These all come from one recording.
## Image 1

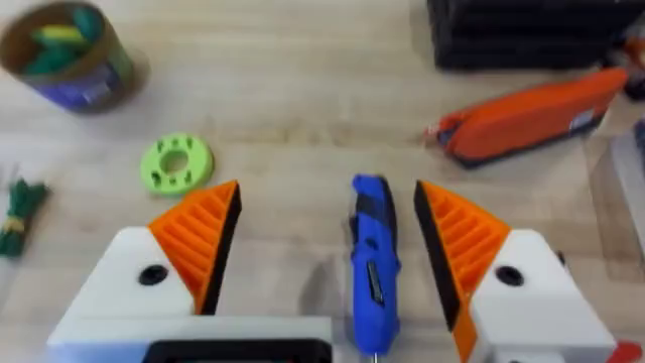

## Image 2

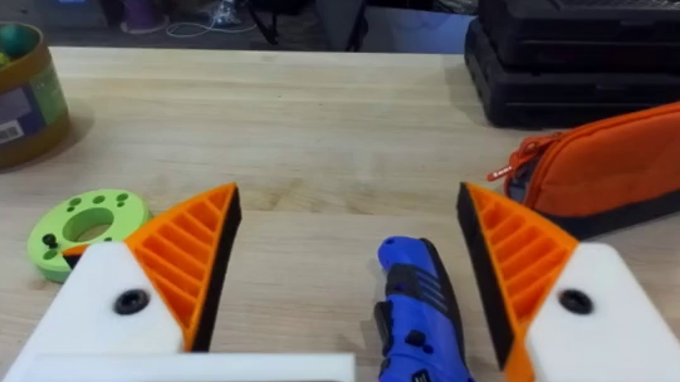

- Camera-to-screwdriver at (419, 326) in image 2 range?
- 27.7 cm
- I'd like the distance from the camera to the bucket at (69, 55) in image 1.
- 46.9 cm
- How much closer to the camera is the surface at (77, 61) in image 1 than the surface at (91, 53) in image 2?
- 17.0 cm
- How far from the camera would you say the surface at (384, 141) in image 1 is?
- 50.2 cm
